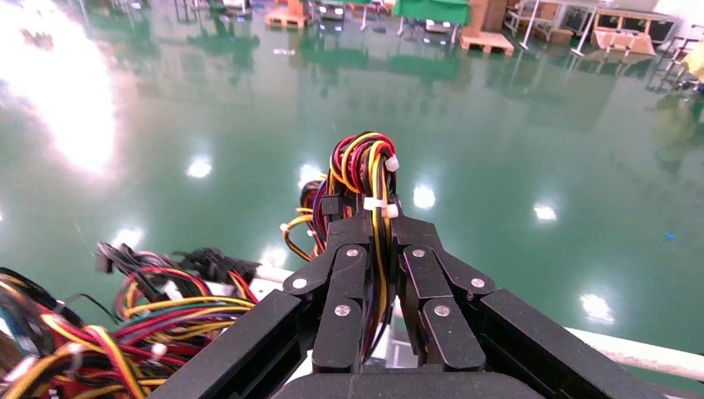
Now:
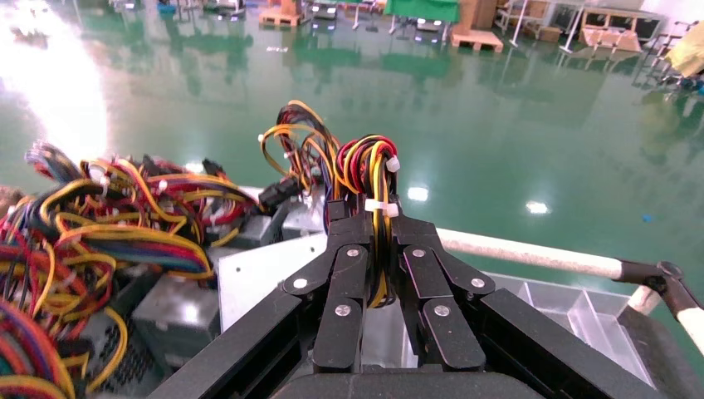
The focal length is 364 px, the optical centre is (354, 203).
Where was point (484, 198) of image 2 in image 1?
[496, 209]
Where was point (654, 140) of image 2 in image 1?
[670, 148]
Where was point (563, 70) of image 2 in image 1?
[574, 73]
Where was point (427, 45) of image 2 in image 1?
[435, 47]
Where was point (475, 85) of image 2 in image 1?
[483, 88]
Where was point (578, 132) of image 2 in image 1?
[591, 139]
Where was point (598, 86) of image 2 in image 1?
[609, 89]
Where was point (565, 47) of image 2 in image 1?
[577, 50]
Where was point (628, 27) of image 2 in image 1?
[642, 29]
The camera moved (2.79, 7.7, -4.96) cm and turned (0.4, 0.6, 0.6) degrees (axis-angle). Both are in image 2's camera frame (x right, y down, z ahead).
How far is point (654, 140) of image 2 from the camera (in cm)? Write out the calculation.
Match in image 1: (670, 148)
Lens distortion: small
With the camera's turn undone = (670, 148) rotated by (-0.4, -0.6, -0.6) degrees = (662, 148)
Shift in x = 662 - 654 = 8 px, too small to triangulate
Depth by eye ~ 312.7 cm
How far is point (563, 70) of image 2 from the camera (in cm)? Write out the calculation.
Match in image 1: (574, 73)
Lens distortion: small
With the camera's turn undone = (574, 73) rotated by (-0.4, -0.6, -0.6) degrees = (567, 74)
Shift in x = 567 - 563 = 4 px, too small to triangulate
Depth by eye ~ 469.8 cm
